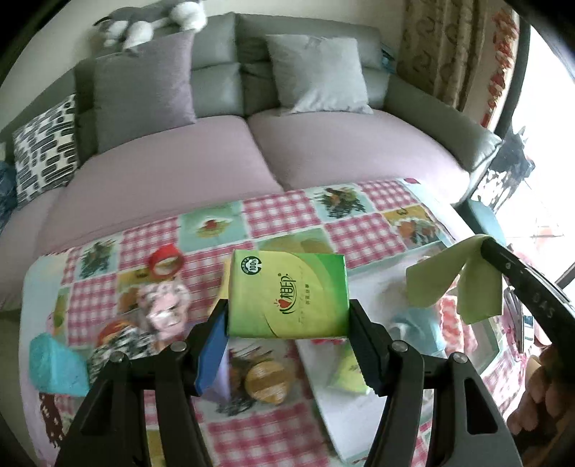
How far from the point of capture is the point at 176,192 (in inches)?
16.79

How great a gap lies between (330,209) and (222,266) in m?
0.216

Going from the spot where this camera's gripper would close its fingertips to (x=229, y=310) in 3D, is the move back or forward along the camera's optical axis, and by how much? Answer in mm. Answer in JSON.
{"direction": "back", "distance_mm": 26}

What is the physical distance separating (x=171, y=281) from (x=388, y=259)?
312 mm

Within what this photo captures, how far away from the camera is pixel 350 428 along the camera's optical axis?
187 mm

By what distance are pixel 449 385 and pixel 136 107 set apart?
88.6 cm

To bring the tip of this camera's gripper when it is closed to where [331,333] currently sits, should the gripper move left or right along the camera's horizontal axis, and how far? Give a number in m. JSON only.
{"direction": "right", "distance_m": 0.023}

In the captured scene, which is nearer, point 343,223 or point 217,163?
point 343,223

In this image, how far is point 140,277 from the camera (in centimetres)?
29.4

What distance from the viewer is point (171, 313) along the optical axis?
0.812ft

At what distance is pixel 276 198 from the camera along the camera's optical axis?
16.03 inches

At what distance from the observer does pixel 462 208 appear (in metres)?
0.814

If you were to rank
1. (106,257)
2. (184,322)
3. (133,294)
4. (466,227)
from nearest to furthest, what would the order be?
(184,322) < (133,294) < (106,257) < (466,227)

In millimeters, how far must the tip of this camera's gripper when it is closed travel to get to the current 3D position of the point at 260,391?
147

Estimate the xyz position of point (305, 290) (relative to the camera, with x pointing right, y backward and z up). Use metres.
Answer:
(0.009, -0.110, -0.022)

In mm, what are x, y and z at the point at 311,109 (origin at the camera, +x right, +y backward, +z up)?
(93, -695, 504)

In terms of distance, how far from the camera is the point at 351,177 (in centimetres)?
48.7

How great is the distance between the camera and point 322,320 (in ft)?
0.342

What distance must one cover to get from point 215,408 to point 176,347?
7.92 inches

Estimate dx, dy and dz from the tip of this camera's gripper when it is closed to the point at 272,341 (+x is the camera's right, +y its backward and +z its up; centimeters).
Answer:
(-1.7, -12.7, -8.3)

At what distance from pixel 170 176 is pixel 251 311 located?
0.481 meters

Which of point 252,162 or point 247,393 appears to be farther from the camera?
point 252,162

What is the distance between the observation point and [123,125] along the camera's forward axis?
0.523m

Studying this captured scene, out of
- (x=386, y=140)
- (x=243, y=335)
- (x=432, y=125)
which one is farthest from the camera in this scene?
(x=432, y=125)

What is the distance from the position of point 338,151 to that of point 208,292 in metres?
0.474

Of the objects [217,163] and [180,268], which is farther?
[217,163]

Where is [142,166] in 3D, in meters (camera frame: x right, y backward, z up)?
(-0.392, -0.481, 0.219)
